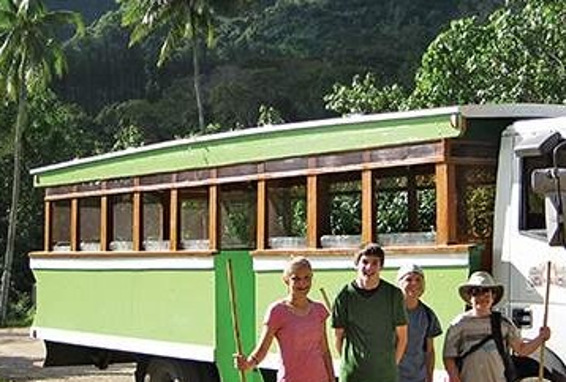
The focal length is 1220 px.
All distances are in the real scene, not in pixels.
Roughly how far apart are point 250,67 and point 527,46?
5064 centimetres

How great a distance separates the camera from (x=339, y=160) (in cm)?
1007

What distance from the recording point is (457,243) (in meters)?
8.93

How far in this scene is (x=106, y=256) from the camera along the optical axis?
1338cm

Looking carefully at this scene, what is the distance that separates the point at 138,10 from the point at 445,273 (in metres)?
29.6

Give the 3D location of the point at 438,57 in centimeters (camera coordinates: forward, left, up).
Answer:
(2581, -331, 284)

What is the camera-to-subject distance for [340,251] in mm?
9946

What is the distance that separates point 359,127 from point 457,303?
5.81ft

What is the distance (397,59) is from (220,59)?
14154mm

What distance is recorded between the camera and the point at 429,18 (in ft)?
255

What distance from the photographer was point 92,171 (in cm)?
1388

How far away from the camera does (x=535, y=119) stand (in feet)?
29.5

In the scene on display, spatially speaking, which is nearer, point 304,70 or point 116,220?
point 116,220

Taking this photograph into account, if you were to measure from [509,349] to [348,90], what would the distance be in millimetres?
20610

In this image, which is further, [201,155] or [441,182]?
[201,155]

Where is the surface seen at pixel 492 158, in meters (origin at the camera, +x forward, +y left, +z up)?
(9.06, -1.56, 0.24)

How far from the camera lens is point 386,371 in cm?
756

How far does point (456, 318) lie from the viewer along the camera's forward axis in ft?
27.5

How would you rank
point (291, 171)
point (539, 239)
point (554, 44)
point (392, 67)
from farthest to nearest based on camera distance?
point (392, 67) → point (554, 44) → point (291, 171) → point (539, 239)

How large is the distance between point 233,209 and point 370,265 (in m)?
4.23

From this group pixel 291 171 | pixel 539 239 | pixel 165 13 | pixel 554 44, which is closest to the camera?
pixel 539 239

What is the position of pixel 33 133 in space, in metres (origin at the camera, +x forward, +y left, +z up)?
(41.71, 8.54, 1.98)

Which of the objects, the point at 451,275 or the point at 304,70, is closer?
the point at 451,275
